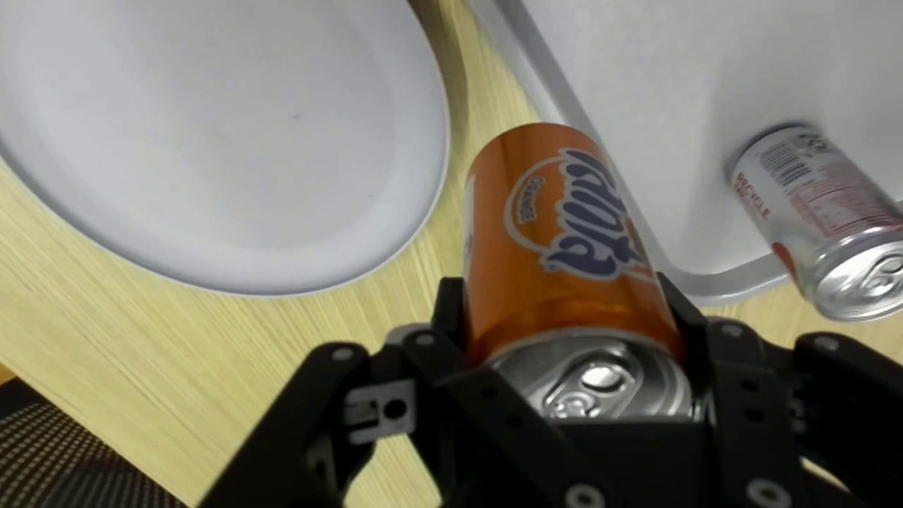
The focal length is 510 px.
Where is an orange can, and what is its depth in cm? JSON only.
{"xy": [559, 274], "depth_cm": 12.8}
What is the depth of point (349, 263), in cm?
36.4
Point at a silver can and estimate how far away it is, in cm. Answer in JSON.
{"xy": [829, 221], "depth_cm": 24.4}
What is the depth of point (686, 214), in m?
0.345
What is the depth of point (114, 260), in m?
0.376
